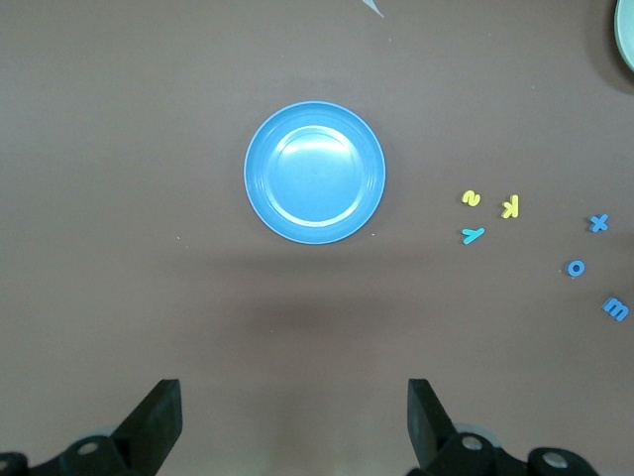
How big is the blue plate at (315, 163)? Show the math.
True size ≈ 19.7 cm
Opposite edges: (264, 122), (364, 222)
Size in pixels = sqrt((364 - 264)^2 + (222 - 122)^2) = 141 px
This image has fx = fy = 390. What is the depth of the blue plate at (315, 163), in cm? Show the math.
Depth = focal length * true size / size in pixels = 390 * 19.7 / 141 = 54.5 cm
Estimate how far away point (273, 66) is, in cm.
53.2
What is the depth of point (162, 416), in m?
0.133
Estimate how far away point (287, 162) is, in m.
0.545
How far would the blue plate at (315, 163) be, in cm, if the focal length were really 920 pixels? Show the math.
Depth = focal length * true size / size in pixels = 920 * 19.7 / 141 = 128.5 cm
